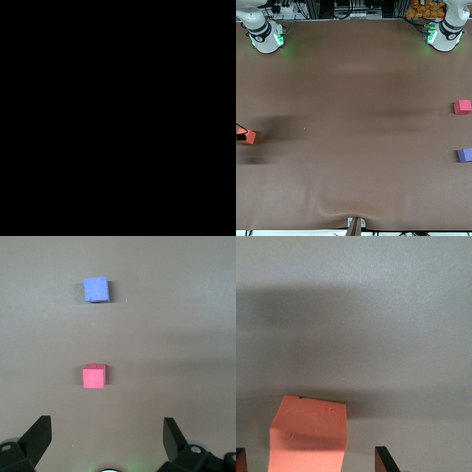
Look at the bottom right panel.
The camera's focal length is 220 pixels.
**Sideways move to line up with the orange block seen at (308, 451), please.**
Left: 0.3 centimeters.

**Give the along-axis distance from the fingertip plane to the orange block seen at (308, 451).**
1.1 centimeters.

